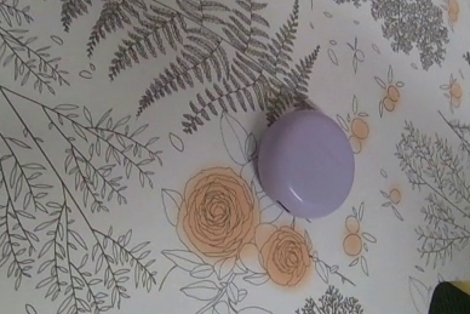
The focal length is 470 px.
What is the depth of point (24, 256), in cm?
16.5
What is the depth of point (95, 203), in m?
0.180
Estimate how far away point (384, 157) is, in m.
0.260
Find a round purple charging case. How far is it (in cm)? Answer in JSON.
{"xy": [305, 155], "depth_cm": 20.6}
